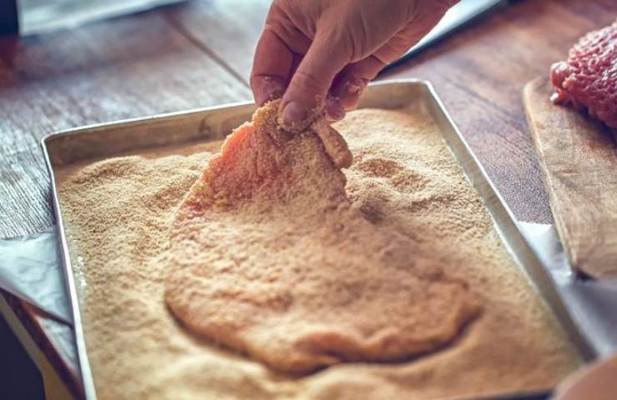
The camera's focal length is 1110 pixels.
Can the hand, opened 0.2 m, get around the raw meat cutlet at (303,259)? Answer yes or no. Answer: yes
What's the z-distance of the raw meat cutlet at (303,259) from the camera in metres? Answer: 0.639
